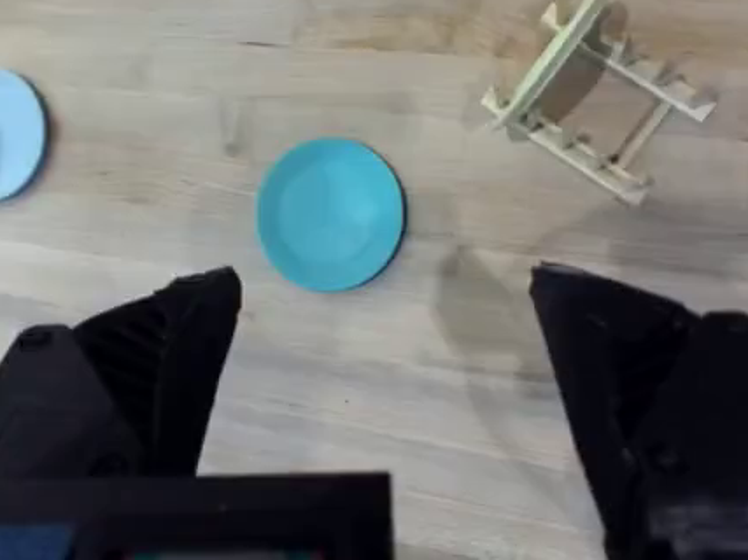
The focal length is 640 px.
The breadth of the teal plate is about 5 in.
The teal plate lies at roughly 19 in from the camera.
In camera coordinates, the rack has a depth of 17 in.
